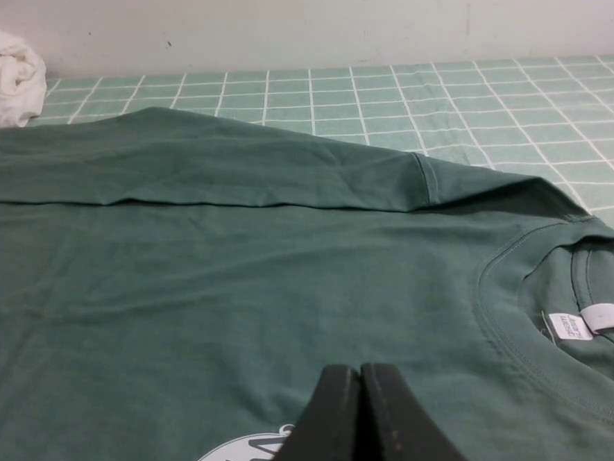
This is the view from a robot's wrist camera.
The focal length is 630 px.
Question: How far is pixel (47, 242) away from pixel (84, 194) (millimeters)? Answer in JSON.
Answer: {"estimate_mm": 65}

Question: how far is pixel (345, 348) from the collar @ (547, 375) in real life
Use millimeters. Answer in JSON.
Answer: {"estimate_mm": 107}

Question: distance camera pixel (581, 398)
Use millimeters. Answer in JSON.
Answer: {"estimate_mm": 303}

